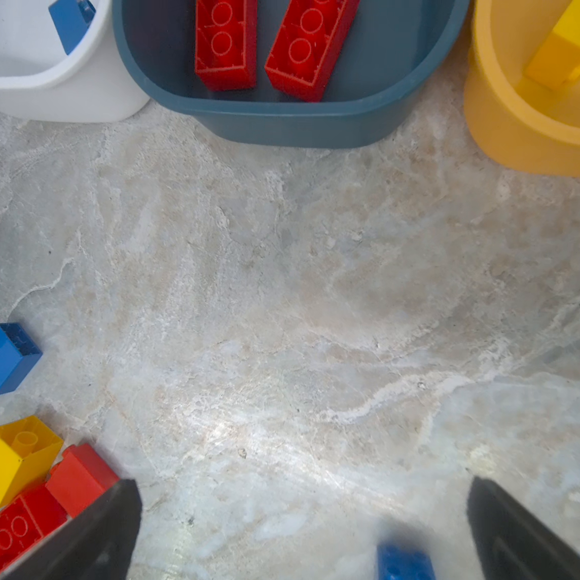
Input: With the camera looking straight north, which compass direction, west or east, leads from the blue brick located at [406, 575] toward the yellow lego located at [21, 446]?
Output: west
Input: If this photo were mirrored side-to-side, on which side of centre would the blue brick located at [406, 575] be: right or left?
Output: left
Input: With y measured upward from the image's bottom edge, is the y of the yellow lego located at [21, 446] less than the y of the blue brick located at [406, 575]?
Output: no
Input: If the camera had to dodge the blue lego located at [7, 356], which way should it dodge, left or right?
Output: right
